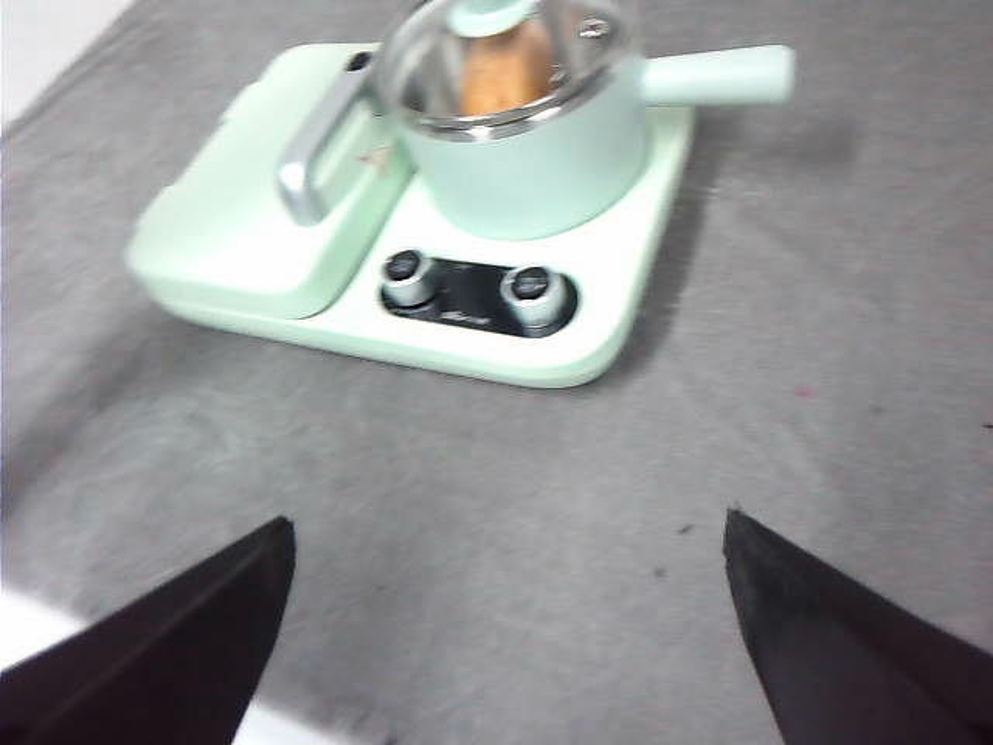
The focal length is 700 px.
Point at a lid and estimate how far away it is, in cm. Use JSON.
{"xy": [470, 69], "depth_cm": 41.9}
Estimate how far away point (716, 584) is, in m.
0.35
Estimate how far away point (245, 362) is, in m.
0.52
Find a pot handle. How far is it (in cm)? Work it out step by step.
Position in the image: (756, 73)
Opposite edges: (642, 78), (793, 73)
Span in the image = √((793 - 642)² + (78 - 73)²) = 151 px
True span ≈ 8.1 cm
Depth = focal length × true span / span in the image = 700 × 8.1 / 151 = 37.5 cm
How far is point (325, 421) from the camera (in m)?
0.47
